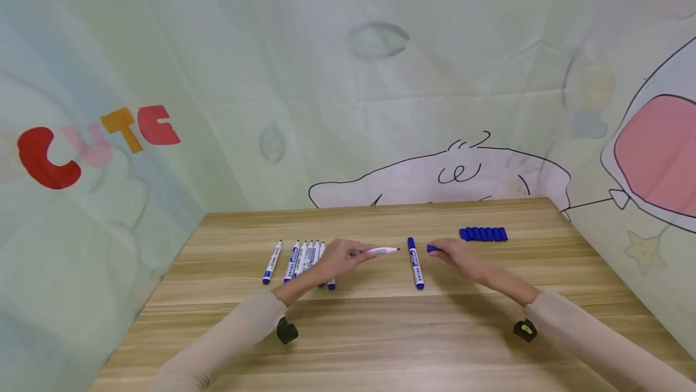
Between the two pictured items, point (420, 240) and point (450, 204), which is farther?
point (450, 204)

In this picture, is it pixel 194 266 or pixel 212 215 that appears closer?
pixel 194 266

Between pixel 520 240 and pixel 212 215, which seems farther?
pixel 212 215

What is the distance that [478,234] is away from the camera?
649 millimetres

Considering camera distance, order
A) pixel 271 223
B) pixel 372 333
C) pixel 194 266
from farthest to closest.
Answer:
pixel 271 223, pixel 194 266, pixel 372 333

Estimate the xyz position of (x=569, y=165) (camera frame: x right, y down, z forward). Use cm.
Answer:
(51.3, -8.2, 64.7)

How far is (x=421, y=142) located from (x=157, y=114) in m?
0.59

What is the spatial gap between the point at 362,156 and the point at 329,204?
0.662 ft

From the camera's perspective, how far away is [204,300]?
55.2 centimetres

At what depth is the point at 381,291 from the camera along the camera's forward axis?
557 mm

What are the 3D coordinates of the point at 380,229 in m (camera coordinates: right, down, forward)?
(0.055, 0.094, 0.686)

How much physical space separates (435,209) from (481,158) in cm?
19.2

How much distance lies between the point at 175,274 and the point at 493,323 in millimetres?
679

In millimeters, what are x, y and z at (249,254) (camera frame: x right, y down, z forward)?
(-262, 156, 638)

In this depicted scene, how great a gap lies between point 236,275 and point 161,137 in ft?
1.26

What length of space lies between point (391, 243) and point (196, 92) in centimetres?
56.1

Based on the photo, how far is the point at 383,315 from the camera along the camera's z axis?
51.7cm

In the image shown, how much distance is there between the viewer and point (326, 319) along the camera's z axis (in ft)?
1.67

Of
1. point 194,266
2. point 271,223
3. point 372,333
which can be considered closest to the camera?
point 372,333

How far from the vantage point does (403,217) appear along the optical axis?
2.361ft

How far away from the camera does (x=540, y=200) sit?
0.74 metres

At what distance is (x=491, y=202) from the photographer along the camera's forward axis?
75.2 cm

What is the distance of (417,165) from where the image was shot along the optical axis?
0.68m
